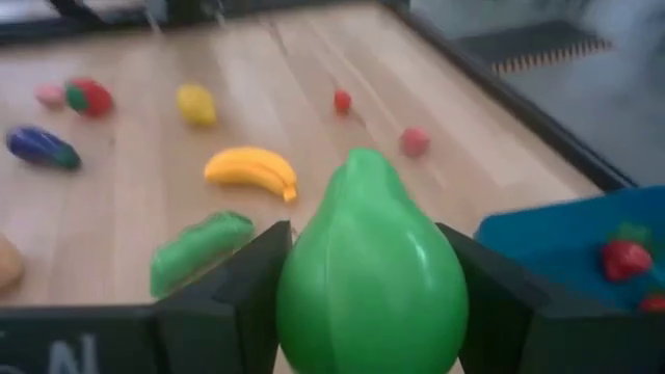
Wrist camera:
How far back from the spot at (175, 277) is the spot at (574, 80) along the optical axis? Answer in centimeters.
178.0
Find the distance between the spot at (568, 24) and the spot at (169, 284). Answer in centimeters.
330.3
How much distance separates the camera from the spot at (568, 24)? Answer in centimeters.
257.2
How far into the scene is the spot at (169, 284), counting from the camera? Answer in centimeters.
26.6
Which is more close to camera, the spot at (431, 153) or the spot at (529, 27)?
spot at (431, 153)
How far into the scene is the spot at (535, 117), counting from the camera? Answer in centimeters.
41.8
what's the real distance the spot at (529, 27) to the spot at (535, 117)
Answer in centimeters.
269.3
